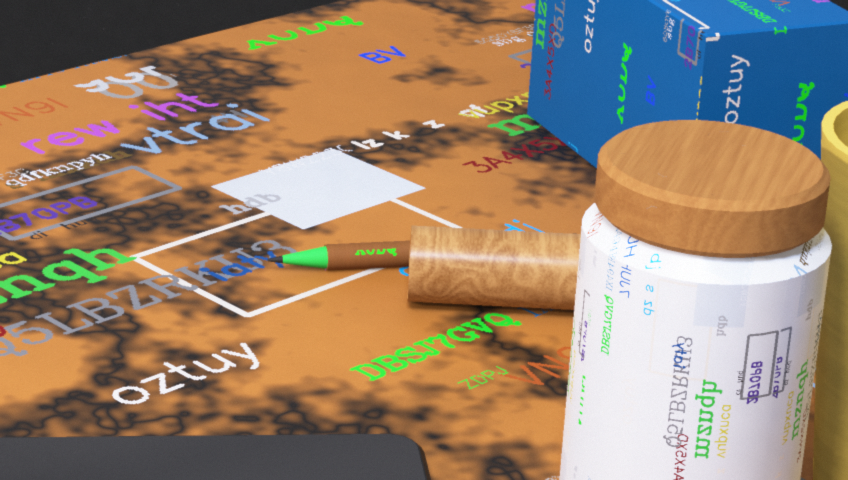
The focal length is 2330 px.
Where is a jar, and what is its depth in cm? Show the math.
Location: (697, 306)
Opposite edges: (576, 295), (821, 316)
Size in pixels = sqrt((821 - 576)^2 + (316 - 295)^2) = 246 px
Real size ≈ 6.1 cm
Depth = focal length * real size / size in pixels = 2330 * 6.1 / 246 = 57.8 cm
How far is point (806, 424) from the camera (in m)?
0.597
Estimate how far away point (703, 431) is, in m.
0.575
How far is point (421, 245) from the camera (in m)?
0.740
